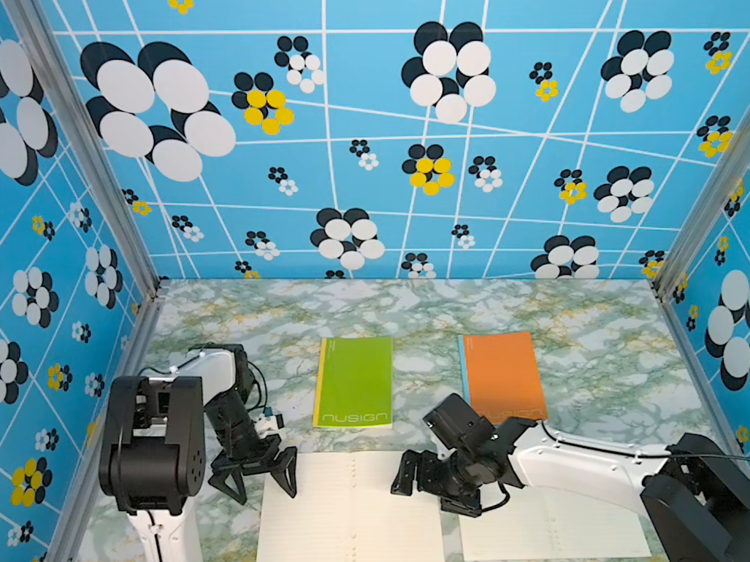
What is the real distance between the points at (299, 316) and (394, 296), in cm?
21.7
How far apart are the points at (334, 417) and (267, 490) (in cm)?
17.8
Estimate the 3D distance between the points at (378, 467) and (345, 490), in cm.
7.7
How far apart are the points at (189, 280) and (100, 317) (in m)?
0.21
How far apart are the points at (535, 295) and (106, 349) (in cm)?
93.7
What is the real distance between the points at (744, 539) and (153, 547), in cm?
57.6
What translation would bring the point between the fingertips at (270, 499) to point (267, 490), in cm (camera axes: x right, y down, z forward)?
-0.9, -0.9, 2.2
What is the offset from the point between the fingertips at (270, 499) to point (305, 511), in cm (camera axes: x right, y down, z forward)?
5.9, 1.8, -0.5
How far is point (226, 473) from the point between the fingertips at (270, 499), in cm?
8.4
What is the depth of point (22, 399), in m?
0.84
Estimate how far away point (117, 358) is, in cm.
114.8
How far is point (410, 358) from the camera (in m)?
1.10
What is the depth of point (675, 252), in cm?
117.1
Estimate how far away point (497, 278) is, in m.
1.24
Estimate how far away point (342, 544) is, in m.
0.86
